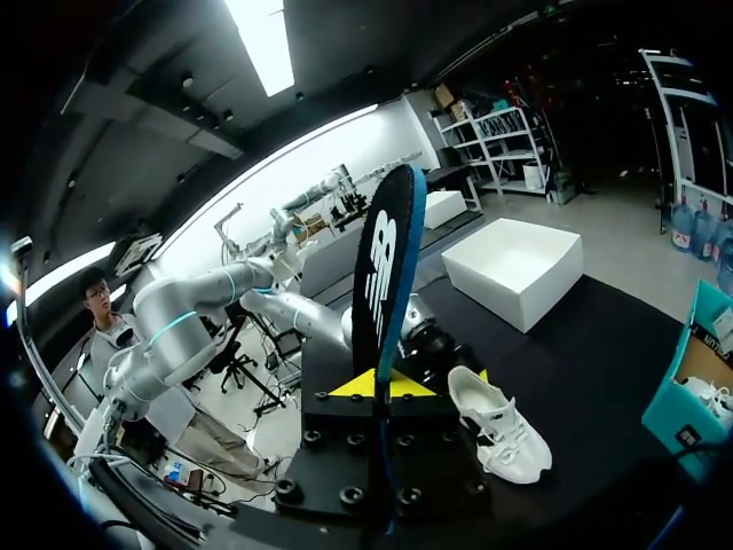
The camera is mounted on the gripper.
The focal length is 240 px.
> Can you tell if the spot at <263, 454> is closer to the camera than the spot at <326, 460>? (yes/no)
No.
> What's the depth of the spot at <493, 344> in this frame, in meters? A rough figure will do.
0.6 m.
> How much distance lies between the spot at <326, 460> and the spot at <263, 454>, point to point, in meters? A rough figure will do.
2.1 m.
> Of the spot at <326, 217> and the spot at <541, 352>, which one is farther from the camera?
The spot at <326, 217>.
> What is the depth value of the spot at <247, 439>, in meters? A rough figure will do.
1.6 m.
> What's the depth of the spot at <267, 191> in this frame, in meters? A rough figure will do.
3.9 m.
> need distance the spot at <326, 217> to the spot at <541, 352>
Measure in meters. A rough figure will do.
4.2 m.
